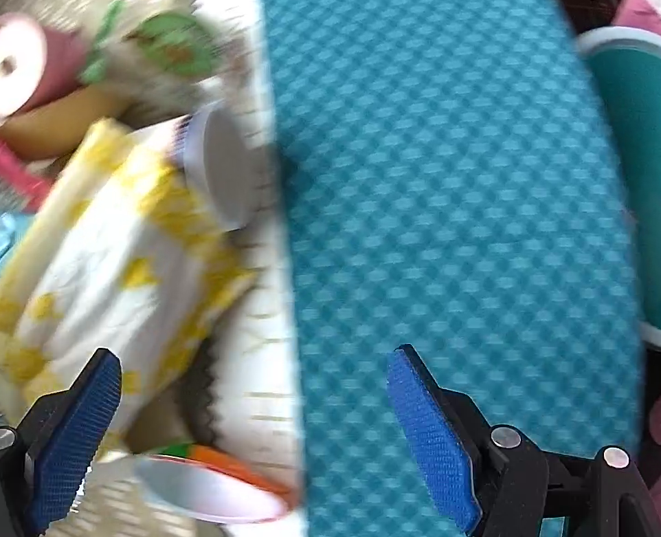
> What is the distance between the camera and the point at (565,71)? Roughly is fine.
19 centimetres.
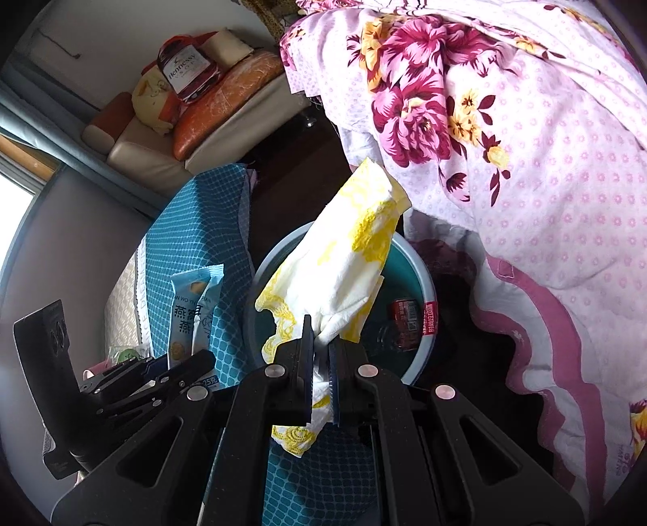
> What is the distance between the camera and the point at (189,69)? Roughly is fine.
85 centimetres.
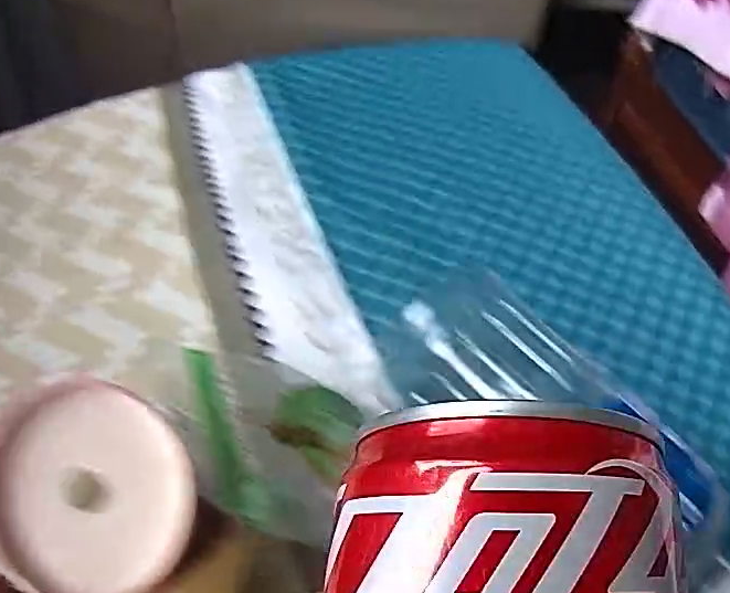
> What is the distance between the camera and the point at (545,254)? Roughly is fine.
33 centimetres.
